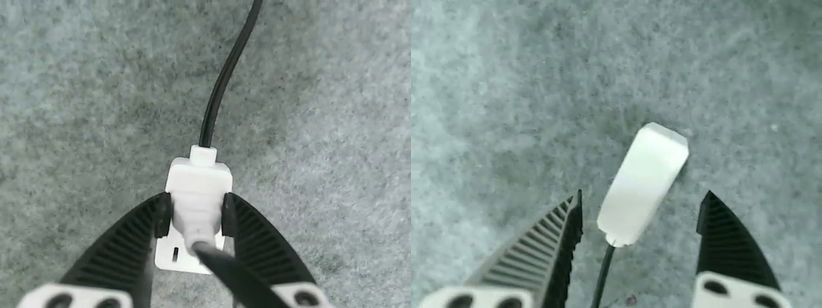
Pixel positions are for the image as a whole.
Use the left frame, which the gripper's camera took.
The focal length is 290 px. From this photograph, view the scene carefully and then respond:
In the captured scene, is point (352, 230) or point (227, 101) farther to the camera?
point (352, 230)

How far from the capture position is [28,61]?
117 mm

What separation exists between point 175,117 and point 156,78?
0.72 inches

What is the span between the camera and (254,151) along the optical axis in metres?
0.134

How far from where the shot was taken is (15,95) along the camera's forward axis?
12.1 centimetres

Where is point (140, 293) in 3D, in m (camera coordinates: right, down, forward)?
(-0.019, 0.038, 0.079)

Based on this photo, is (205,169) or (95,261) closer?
(95,261)

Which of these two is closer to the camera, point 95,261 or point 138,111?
point 95,261

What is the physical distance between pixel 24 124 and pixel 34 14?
45mm

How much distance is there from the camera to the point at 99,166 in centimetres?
13.1

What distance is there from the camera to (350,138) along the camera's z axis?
0.135 m

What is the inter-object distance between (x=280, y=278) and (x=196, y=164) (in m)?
0.053

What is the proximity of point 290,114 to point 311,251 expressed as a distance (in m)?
0.073

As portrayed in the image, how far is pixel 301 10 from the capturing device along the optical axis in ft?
0.389

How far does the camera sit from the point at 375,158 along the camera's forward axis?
0.139 metres

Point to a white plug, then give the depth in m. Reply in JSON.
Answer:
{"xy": [198, 183], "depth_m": 0.115}

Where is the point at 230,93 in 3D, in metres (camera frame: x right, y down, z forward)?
(0.008, -0.027, 0.126)

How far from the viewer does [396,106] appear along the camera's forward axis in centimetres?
13.2
